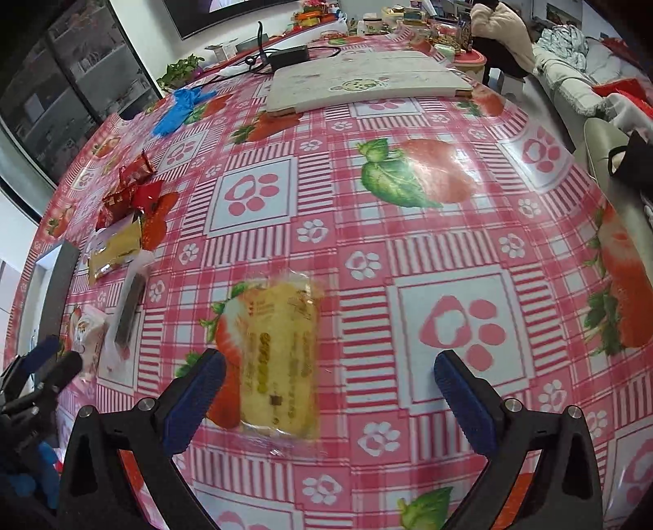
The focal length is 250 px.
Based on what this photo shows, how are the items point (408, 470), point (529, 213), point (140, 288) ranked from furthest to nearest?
point (140, 288), point (529, 213), point (408, 470)

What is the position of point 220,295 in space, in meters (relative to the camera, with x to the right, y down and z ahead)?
(-0.068, 0.011, 0.148)

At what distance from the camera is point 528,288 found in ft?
0.367

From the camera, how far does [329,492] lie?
0.090 metres

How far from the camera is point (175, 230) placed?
18.2 cm

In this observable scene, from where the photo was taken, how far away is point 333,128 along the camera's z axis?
0.201 meters

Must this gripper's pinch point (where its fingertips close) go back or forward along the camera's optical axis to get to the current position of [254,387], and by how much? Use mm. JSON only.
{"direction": "back", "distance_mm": 21}

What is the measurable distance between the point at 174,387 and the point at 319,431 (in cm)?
7.1

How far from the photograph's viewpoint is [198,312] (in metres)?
0.145

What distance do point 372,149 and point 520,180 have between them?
0.122 meters

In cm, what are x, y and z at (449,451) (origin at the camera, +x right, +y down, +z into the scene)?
(5.7, 8.3, 8.9)

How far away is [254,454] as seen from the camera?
10.5cm

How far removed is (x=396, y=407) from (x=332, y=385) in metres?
0.033

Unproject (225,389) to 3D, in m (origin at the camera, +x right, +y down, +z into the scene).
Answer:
(-0.057, 0.062, 0.123)

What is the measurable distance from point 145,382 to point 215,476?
82mm

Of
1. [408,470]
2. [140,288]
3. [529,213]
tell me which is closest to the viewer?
[408,470]

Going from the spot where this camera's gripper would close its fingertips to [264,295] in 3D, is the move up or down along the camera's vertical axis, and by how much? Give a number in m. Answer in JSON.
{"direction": "up", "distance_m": 0.028}

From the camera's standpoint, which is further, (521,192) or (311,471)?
(521,192)

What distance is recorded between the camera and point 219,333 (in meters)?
0.137

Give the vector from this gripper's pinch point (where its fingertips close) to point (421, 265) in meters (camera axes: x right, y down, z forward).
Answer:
(0.050, -0.044, 0.003)

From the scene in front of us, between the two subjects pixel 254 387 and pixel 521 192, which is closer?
pixel 254 387

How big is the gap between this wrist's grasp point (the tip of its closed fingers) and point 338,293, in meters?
0.029

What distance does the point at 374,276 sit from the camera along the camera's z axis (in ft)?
0.443

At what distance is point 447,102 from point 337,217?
201mm

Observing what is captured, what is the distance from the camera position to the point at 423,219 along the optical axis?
0.470 feet

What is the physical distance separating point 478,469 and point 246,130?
338mm

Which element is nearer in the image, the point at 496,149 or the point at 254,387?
the point at 254,387
